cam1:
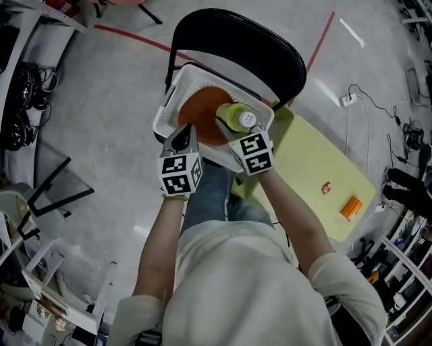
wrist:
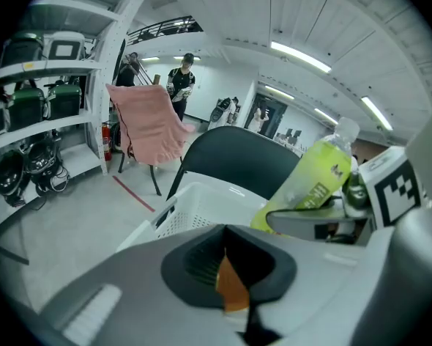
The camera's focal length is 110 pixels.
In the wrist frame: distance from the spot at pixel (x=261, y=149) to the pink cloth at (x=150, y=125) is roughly 2.3 ft
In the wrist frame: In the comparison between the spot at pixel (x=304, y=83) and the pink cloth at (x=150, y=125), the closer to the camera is the pink cloth at (x=150, y=125).
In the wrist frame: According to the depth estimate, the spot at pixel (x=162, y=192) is 3.3 ft from the camera.
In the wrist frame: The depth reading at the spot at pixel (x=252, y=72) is 9.2 ft.
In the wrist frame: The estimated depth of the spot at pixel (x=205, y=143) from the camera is 1.1 ft.
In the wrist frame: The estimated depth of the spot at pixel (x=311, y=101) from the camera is 9.6 ft.
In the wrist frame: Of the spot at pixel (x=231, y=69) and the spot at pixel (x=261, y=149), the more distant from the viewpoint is the spot at pixel (x=231, y=69).
